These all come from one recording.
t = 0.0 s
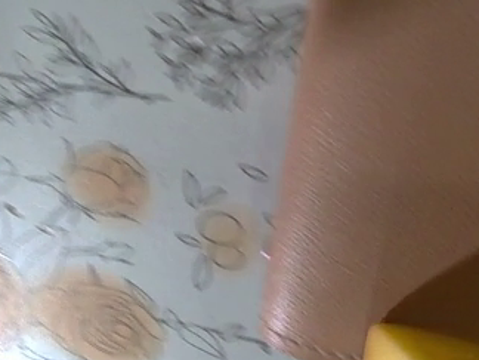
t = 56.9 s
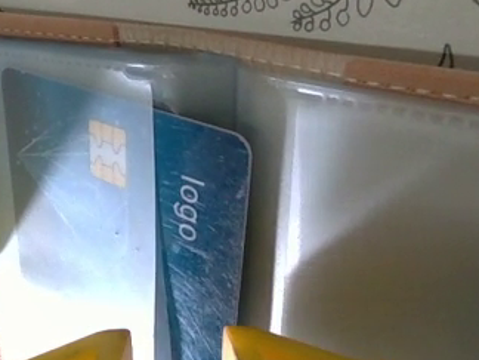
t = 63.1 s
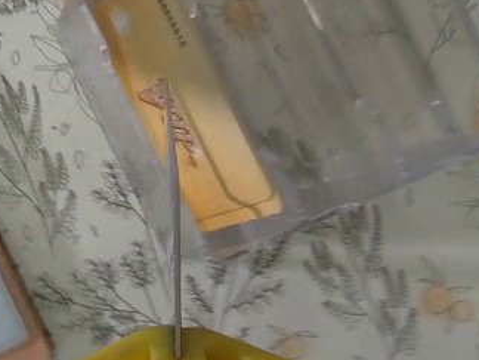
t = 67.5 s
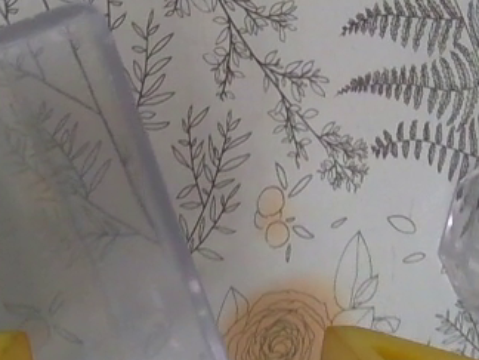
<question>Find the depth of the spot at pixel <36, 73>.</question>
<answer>140 mm</answer>
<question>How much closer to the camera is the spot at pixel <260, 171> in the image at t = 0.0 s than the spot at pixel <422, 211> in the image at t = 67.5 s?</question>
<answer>90 mm</answer>
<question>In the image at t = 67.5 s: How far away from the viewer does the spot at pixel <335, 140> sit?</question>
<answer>183 mm</answer>
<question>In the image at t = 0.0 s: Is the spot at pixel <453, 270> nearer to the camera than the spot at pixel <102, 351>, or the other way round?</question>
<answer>the spot at pixel <453, 270></answer>
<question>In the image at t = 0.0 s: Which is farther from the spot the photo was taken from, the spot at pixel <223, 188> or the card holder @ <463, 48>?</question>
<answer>the spot at pixel <223, 188></answer>
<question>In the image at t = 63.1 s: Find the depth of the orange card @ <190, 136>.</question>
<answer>198 mm</answer>
